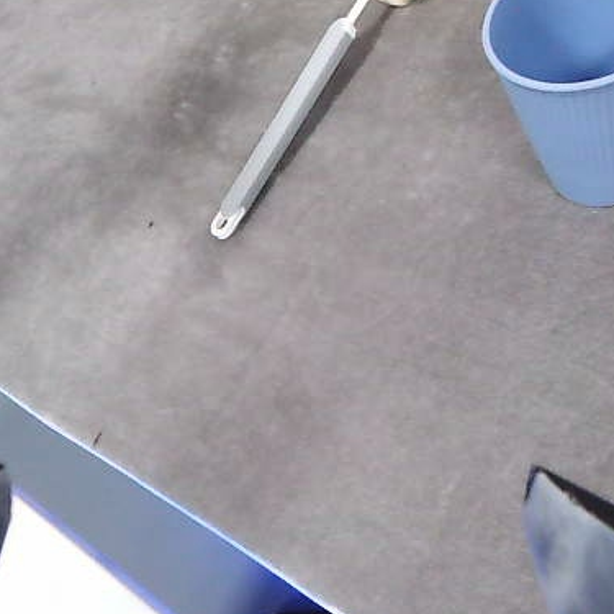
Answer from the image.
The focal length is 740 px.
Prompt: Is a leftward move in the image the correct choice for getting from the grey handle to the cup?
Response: no

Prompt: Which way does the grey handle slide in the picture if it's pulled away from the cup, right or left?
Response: left

